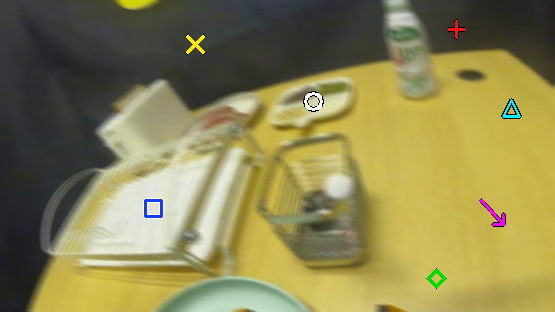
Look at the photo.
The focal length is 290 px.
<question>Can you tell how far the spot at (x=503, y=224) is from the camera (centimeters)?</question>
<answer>Roughly 20.2 centimetres from the viewpoint.</answer>
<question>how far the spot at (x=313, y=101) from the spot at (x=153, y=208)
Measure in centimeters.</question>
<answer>35.9 centimetres or so.</answer>
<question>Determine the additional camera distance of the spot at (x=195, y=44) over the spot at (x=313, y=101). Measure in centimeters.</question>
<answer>It's 26.0 centimetres deeper.</answer>
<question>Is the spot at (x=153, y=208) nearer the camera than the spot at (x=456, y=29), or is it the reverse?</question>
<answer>I'd say the spot at (x=153, y=208).</answer>
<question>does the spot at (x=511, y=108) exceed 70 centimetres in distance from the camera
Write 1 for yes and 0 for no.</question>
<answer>0</answer>
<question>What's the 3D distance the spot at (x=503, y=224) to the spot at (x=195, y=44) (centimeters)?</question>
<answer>86.2 centimetres or so.</answer>
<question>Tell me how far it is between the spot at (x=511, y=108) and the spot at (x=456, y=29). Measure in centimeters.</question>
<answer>It comes to 40.7 centimetres.</answer>
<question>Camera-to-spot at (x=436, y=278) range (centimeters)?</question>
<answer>Looks like 19.5 centimetres.</answer>
